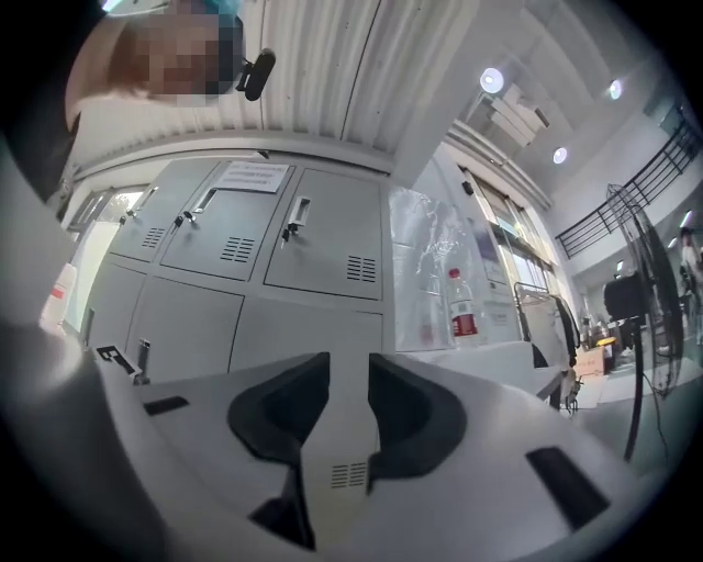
[request] Tell me how far into the scene the point at column 248, row 289 sits, measured from the camera.
[reply] 309 millimetres.
[request] How far away does the door notice at column 250, row 177 sit from the point where this was shot?
[reply] 425 millimetres.
[request] What's the front-to-back distance from the point at column 289, row 307 to the point at column 461, row 216, relative to the camera?
[reply] 1058 millimetres.
[request] Estimate the distance between the camera and the point at column 249, row 367.
[reply] 253 millimetres.
[request] What distance separates the point at column 424, row 339 from the camera?
[reply] 399 millimetres.
[request] How far away does the point at column 297, row 214 sit from the point where this was shot?
[reply] 402 millimetres.
[request] camera to the point at column 298, row 193 distance pls
[reply] 437 millimetres.
[request] Measure how far the door notice at column 250, row 177 and the point at column 424, row 339 are from each other.
[reply] 692 millimetres.
